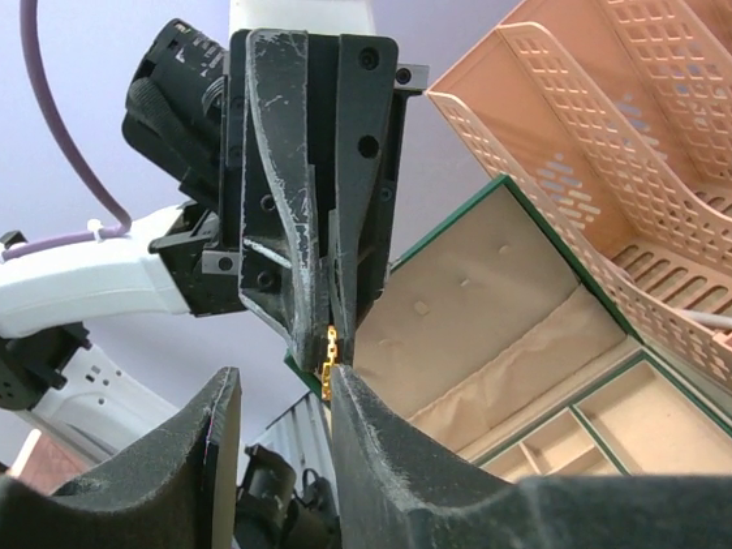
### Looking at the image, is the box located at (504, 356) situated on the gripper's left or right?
right

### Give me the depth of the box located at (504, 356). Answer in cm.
46.5

